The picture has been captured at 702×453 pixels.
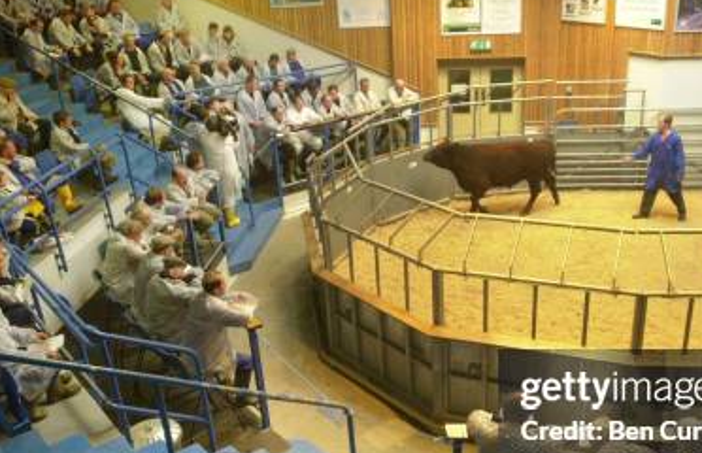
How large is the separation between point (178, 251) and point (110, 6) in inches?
281

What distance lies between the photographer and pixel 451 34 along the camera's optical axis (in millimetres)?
14975

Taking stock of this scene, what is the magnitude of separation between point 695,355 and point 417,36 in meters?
9.73

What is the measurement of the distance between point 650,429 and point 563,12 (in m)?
10.1

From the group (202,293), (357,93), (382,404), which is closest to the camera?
(202,293)

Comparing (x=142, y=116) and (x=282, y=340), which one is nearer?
(x=282, y=340)

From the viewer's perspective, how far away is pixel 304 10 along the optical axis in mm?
15285

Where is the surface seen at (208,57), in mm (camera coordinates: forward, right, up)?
(13981, -2515, 2982)

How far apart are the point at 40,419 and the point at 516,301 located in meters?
5.13

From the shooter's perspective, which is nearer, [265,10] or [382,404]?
[382,404]

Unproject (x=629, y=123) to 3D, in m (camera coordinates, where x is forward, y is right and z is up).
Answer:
(13.89, 5.11, 1.88)

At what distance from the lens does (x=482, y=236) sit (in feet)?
35.7

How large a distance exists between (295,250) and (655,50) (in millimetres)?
7209

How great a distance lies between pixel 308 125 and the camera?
39.8 ft

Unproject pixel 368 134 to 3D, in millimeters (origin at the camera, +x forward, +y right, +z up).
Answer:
(11861, 285, 1397)

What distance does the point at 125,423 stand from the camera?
5.81 meters

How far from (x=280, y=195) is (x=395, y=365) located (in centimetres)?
441

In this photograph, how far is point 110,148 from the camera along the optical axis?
10.7m

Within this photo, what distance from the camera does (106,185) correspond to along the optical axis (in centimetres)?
957

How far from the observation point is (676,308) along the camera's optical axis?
813cm

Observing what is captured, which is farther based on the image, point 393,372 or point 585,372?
point 393,372

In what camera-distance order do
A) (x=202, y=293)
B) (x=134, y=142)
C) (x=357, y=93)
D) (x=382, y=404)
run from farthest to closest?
(x=357, y=93)
(x=134, y=142)
(x=382, y=404)
(x=202, y=293)

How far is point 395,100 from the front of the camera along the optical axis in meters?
13.9
